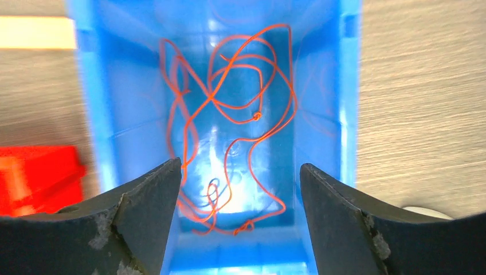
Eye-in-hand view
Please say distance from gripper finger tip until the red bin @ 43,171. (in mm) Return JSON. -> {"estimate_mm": 166}
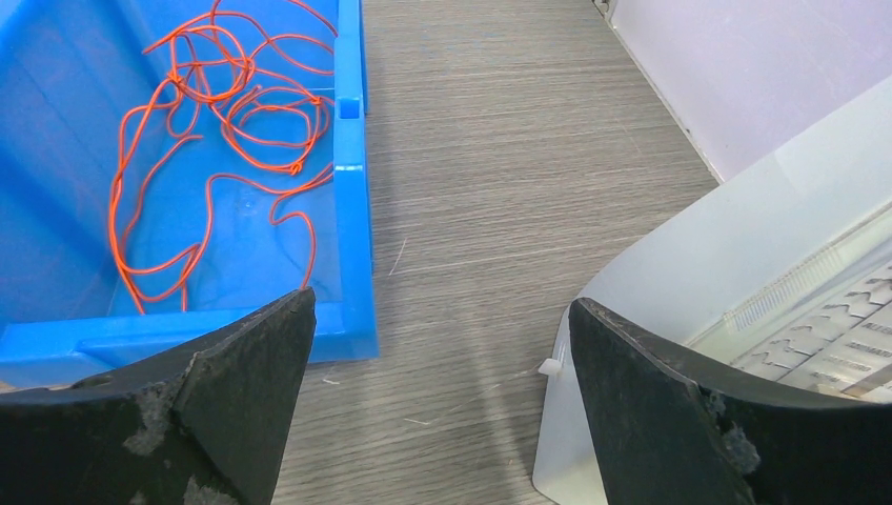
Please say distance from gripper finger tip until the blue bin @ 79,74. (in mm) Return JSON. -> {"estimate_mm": 220}
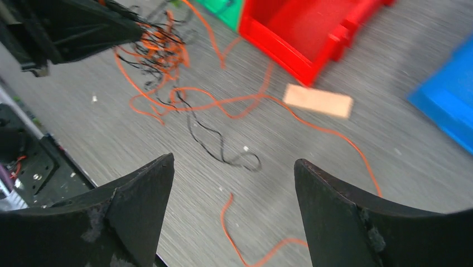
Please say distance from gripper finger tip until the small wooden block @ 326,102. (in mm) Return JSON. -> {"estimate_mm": 175}
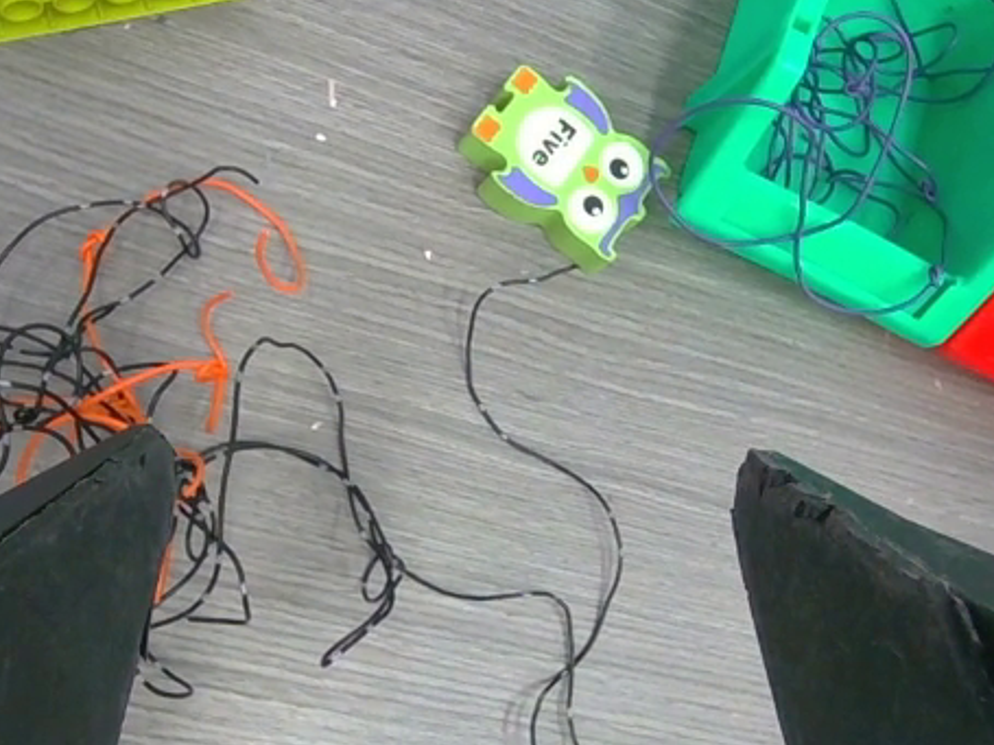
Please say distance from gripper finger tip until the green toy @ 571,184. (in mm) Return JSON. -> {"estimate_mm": 208}
